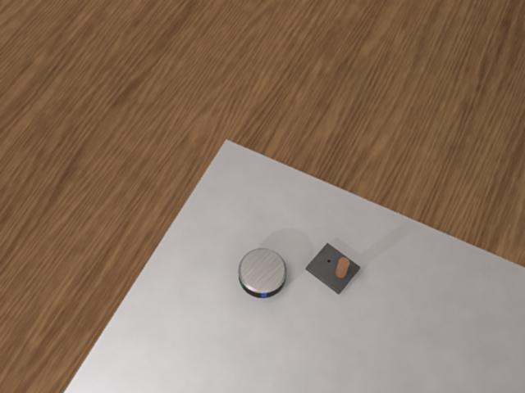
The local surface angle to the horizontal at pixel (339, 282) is 1 degree.
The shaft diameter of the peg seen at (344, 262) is 1.9 cm.
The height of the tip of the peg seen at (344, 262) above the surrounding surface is 4.8 cm.
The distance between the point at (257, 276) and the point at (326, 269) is 12.8 cm.
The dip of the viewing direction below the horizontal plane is 61 degrees.
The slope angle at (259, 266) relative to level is 0 degrees.
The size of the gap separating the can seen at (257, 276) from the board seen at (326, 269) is 3.7 cm.
